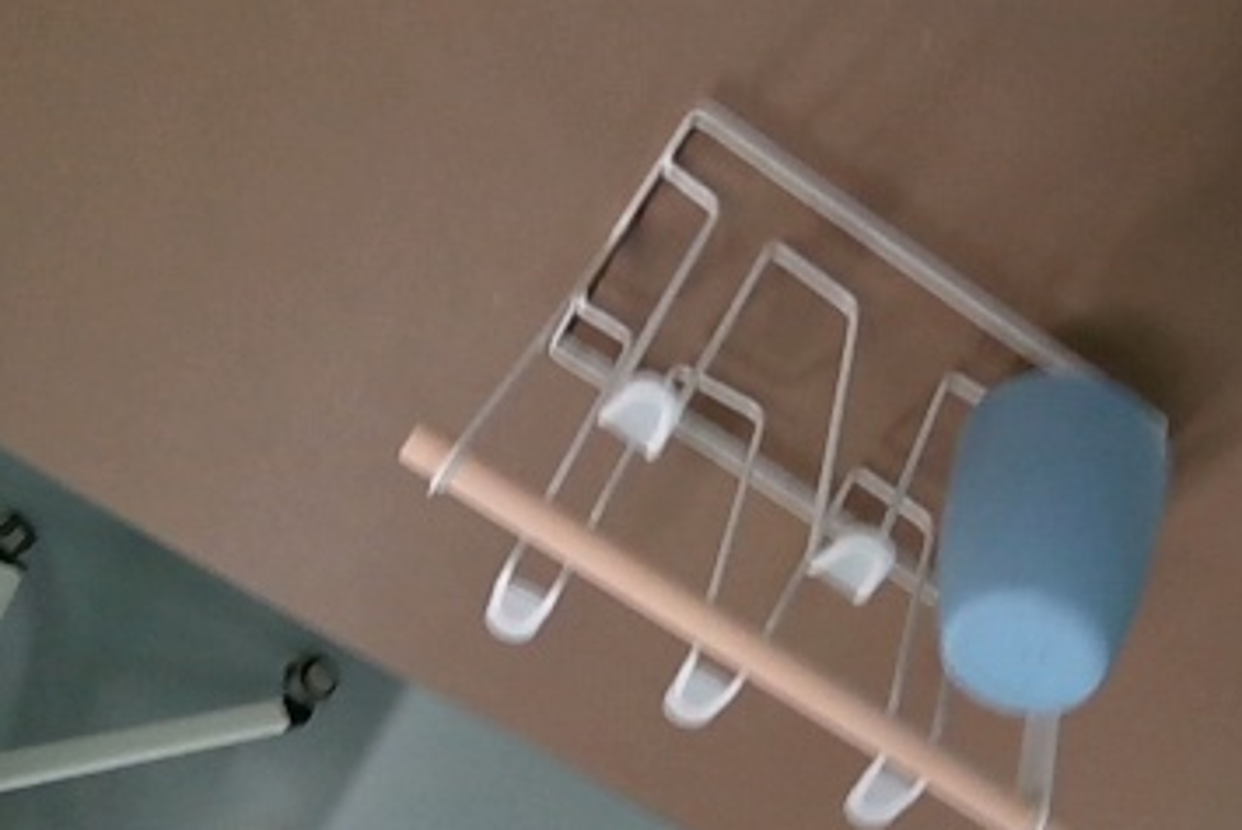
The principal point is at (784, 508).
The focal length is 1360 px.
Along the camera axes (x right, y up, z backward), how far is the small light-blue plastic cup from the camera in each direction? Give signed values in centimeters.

[9.3, 0.5, -45.9]

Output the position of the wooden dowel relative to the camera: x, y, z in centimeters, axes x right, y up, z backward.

[-6.0, -1.4, -42.0]

